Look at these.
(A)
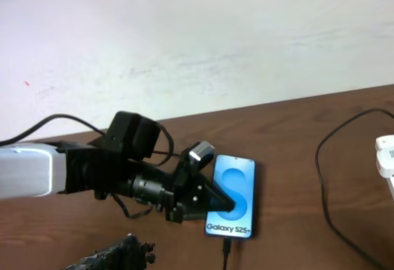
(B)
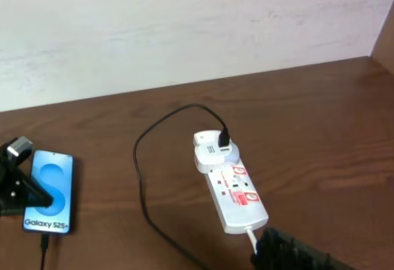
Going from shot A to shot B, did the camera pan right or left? right
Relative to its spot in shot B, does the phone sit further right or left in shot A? right
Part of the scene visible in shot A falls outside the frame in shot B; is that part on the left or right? left
